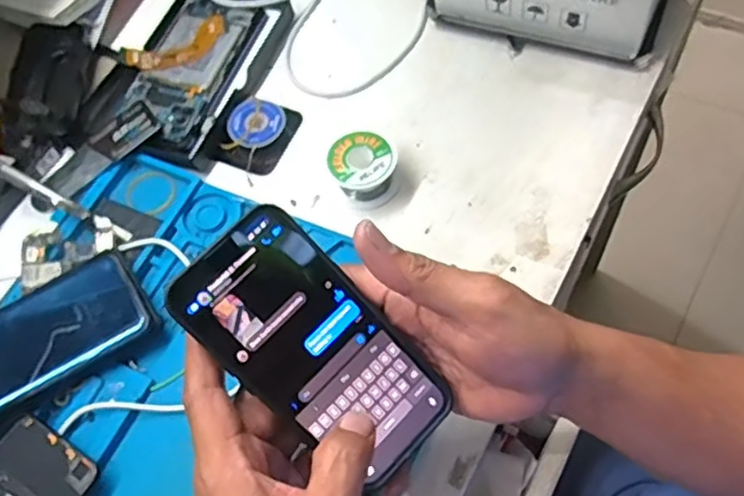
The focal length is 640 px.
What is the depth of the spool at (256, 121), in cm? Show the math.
Opposite edges: (226, 124), (286, 124)
Physical size: about 4.8 cm
Apparent size = 286 - 226 = 60 px
Distance from the camera = focal length * physical size / apparent size = 640 * 4.8 / 60 = 51.2 cm
